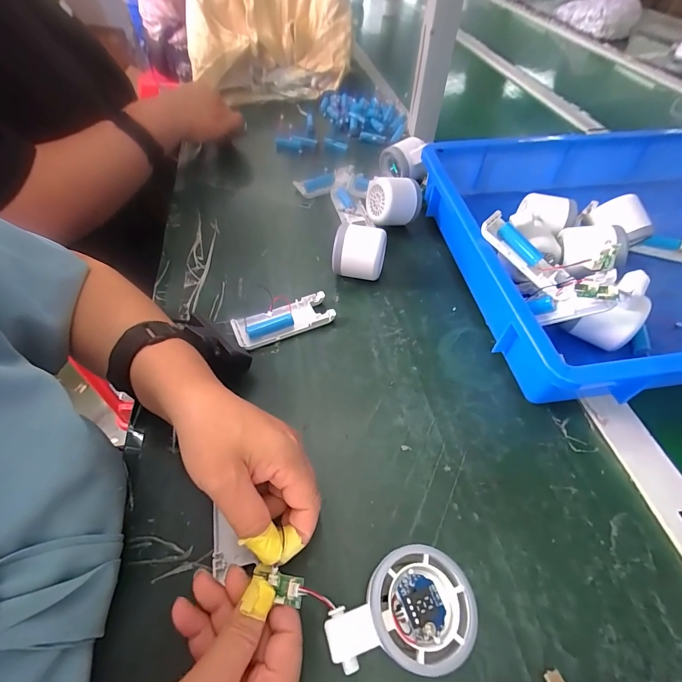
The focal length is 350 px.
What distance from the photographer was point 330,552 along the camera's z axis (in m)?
0.260

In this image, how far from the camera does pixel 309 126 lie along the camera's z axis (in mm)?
686

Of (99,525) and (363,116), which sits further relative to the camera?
(363,116)

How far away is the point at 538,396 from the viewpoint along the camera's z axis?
0.309 meters

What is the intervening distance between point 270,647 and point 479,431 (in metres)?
0.218

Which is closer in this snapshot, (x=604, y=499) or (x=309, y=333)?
(x=604, y=499)

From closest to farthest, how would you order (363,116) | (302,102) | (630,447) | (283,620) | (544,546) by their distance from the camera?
(283,620) < (544,546) < (630,447) < (363,116) < (302,102)

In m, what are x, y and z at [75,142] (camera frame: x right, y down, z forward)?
(-0.331, -0.247, 0.438)

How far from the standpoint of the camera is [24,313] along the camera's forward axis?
9.55 inches

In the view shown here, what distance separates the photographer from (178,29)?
1302 millimetres

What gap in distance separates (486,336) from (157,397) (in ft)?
1.035

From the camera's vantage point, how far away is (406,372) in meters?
0.347

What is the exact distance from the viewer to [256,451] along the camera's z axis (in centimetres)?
21.8

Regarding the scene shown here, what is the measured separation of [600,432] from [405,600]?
23.2cm

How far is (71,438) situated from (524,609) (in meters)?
0.320

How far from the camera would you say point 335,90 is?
70.9 centimetres

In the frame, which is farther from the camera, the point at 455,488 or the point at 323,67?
the point at 323,67

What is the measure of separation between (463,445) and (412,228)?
0.997 feet

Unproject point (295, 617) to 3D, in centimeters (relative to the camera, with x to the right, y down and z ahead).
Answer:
(-2.7, 16.5, 21.0)

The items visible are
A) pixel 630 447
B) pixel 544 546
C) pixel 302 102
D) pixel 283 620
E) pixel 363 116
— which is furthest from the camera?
pixel 302 102

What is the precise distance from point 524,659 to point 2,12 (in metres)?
0.836

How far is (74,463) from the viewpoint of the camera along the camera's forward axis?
0.224 metres

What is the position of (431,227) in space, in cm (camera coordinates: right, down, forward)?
(12.2, -15.3, 47.4)
